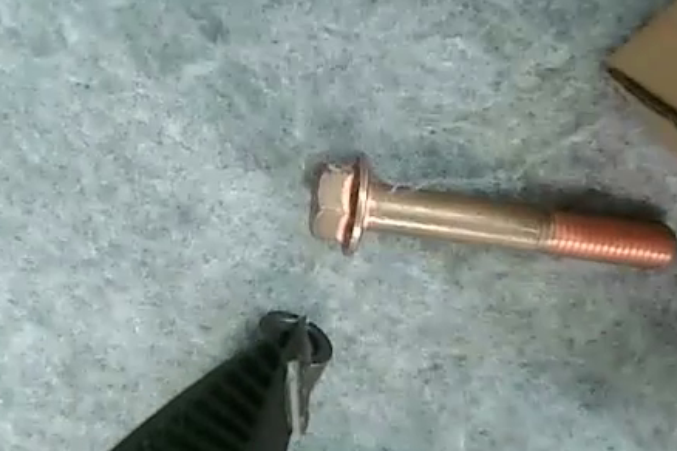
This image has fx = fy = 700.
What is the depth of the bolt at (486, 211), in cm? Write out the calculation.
Physical size ≈ 7.1 cm
Edges: (311, 203), (646, 219)
Size in pixels = √((646 - 311)² + (219 - 203)²) = 335 px
Distance from the camera = focal length × physical size / size in pixels = 700 × 7.1 / 335 = 14.8 cm
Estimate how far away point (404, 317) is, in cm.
16.1
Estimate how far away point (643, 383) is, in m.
0.165
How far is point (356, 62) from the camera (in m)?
0.137
